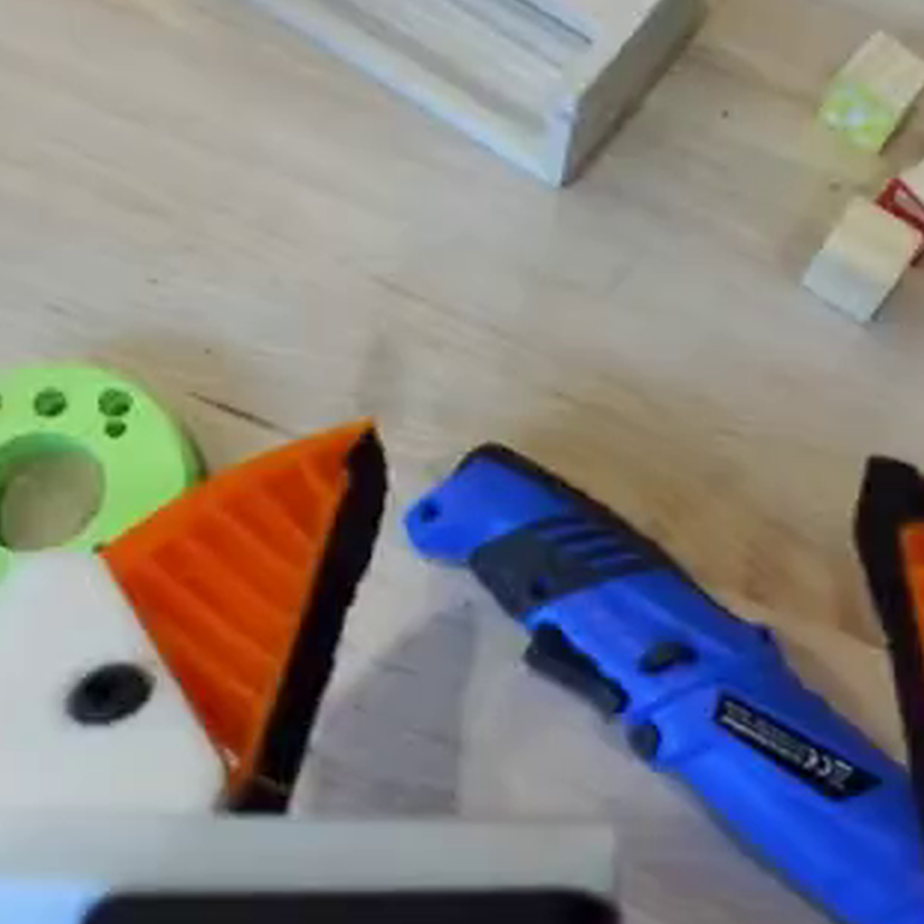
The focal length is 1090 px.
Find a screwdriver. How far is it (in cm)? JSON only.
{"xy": [675, 690], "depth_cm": 31.1}
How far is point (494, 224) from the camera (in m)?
0.411
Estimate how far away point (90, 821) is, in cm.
12.7
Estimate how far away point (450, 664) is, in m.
0.346
